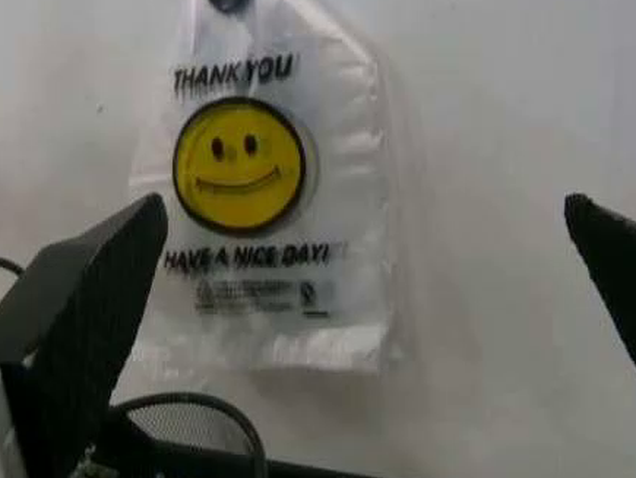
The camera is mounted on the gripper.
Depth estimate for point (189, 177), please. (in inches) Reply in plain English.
Point (189, 177) sits 21.6 inches from the camera.
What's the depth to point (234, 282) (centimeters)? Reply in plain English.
Along the camera's viewing axis, point (234, 282) is 56.5 centimeters out.
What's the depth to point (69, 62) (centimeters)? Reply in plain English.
From the lens, point (69, 62) is about 64.5 centimeters away.
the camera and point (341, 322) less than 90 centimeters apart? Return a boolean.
True
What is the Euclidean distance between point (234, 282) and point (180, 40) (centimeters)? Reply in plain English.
In the real scene, point (234, 282) and point (180, 40) are separated by 22.3 centimeters, point to point.
